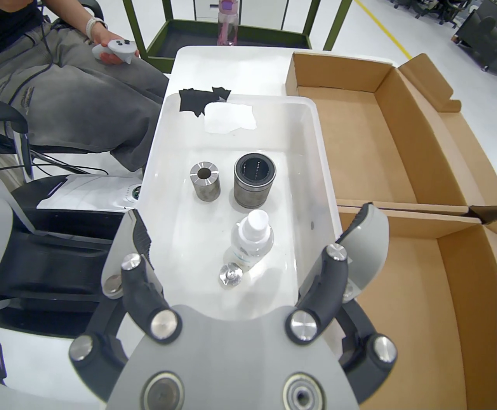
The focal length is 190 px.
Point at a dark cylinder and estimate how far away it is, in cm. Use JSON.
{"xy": [254, 170], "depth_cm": 25.6}
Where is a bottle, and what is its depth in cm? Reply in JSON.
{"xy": [228, 7], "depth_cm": 59.1}
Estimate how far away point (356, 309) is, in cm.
8.1
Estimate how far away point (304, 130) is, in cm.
25.2
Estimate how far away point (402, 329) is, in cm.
21.3
